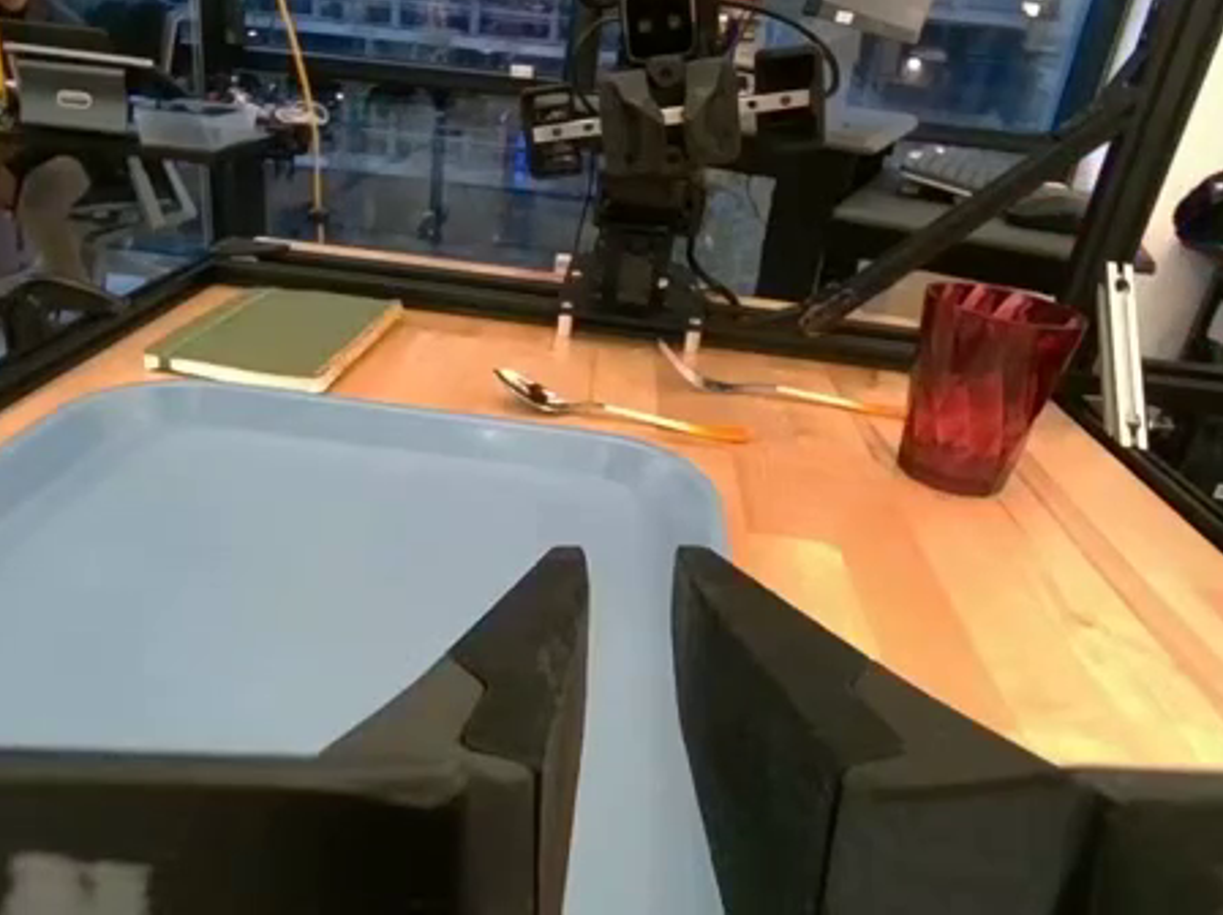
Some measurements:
Q: How much distance separates the camera from the tray at column 189, row 575?
A: 379mm.
Q: What's your best estimate of how long the dark red cup at column 1001, row 333 is?
A: 133mm.
Q: Camera distance of the spoon at column 540, row 398?
A: 593mm.
